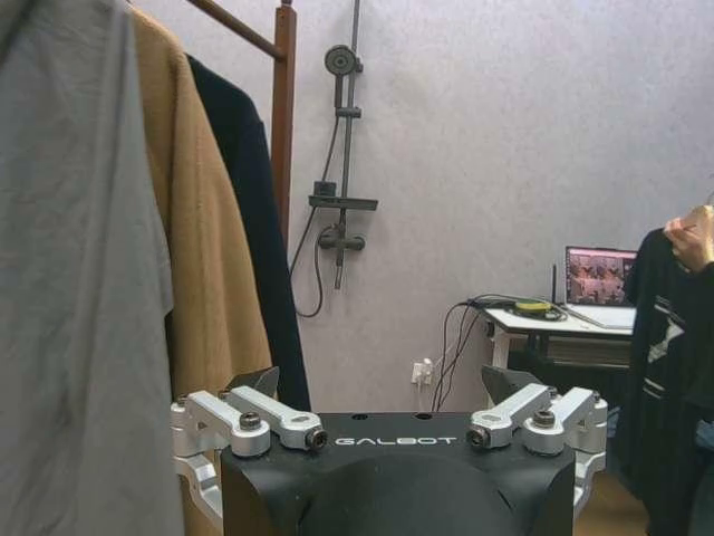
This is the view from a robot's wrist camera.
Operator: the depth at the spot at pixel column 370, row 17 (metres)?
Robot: Its depth is about 1.81 metres.
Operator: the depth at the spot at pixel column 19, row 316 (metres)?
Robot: Its depth is about 0.39 metres.
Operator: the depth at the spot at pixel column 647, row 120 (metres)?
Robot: Its depth is about 1.84 metres.
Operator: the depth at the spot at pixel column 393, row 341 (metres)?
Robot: Its depth is about 1.96 metres.
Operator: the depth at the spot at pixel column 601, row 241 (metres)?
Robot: Its depth is about 1.90 metres.
